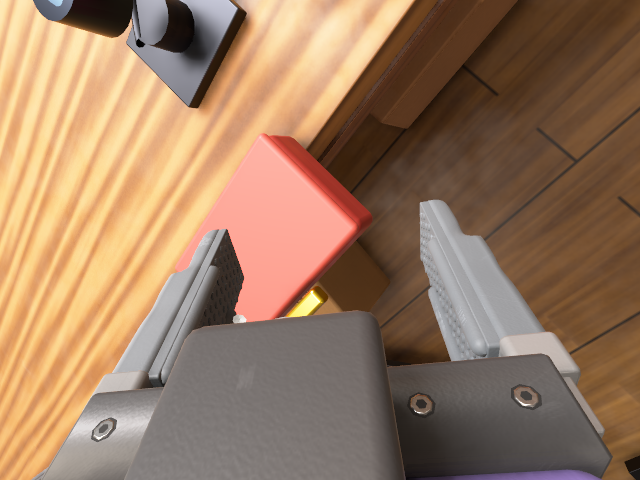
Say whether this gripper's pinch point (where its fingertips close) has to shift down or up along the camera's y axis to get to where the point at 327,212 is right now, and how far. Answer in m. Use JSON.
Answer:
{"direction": "up", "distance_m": 0.025}

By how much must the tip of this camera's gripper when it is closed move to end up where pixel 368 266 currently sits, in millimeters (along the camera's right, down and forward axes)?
(152, 83, 981)

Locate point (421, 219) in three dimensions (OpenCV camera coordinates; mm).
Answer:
(42, -8, 147)

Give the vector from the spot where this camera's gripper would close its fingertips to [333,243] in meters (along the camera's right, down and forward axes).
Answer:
(0.010, 0.002, 0.165)

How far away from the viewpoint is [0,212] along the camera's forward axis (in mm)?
669

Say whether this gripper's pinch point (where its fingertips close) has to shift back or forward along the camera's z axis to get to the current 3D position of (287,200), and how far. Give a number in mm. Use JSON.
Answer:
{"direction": "forward", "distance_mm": 175}

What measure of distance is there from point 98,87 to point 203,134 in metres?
0.19

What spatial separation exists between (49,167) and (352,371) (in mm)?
700

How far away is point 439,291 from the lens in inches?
4.99

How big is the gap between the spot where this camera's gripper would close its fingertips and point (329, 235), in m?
0.17

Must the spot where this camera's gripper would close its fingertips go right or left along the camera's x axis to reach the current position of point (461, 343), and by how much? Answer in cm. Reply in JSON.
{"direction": "right", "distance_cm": 3.9}

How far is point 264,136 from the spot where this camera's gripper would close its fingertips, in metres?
0.20

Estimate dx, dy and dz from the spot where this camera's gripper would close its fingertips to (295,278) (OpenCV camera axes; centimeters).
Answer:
(-2.6, 3.6, 19.1)

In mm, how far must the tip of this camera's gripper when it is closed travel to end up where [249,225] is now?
213

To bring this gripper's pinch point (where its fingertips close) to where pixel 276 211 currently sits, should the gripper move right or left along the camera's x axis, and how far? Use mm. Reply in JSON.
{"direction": "left", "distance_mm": 44}

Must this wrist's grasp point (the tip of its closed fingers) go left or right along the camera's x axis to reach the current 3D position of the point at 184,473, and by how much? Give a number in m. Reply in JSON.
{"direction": "left", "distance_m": 0.017}

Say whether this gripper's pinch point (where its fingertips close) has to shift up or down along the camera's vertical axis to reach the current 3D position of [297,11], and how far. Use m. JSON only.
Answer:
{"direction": "up", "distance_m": 0.225}

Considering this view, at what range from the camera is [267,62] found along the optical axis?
0.38 metres

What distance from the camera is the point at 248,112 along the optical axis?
1.314 ft

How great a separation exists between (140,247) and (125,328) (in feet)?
0.51
